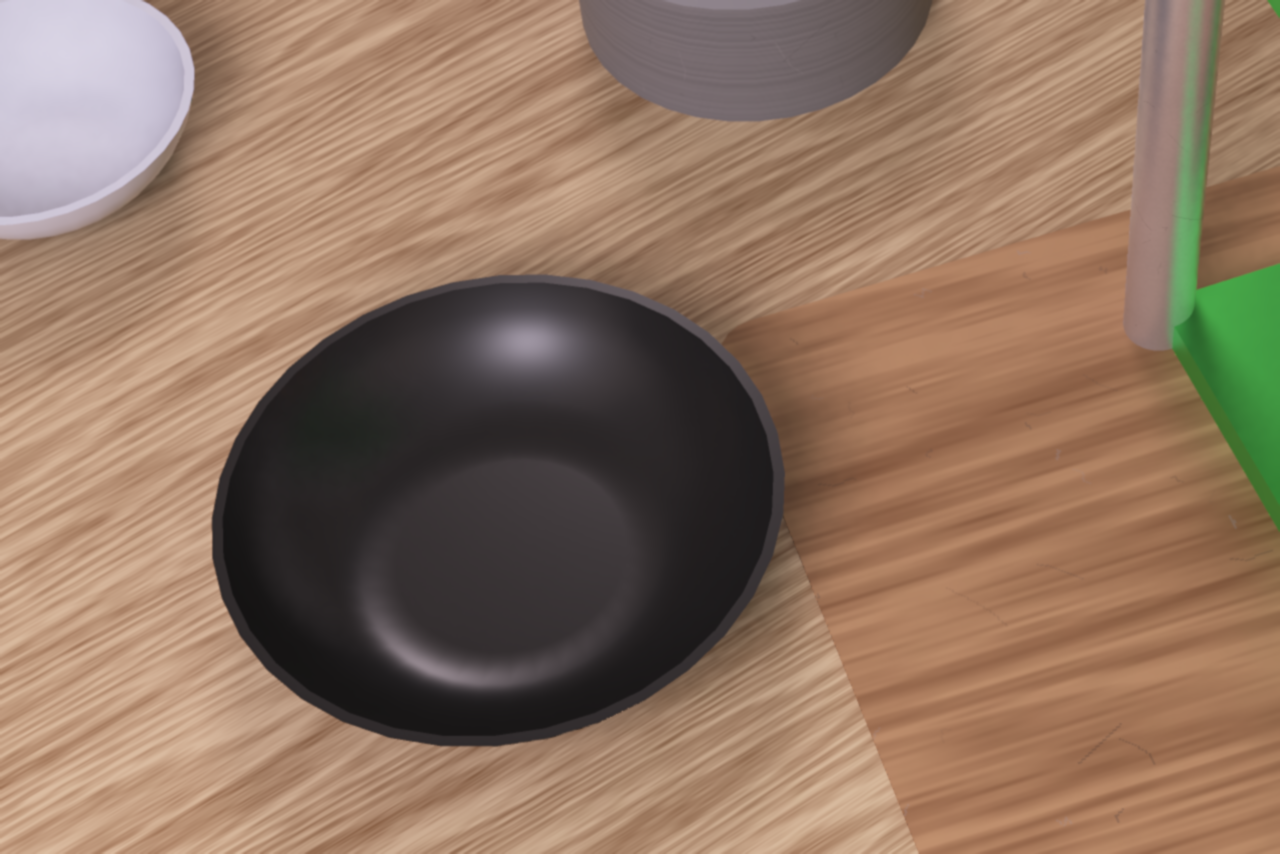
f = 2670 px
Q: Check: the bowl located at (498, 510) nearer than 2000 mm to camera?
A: yes
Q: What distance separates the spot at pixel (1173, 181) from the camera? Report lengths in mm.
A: 700 mm
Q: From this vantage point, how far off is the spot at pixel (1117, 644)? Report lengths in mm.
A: 700 mm
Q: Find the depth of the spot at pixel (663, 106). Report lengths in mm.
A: 835 mm
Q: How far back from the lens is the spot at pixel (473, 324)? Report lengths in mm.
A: 761 mm
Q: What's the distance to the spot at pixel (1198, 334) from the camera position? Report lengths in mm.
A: 746 mm
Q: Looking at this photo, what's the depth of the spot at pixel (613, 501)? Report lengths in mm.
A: 741 mm
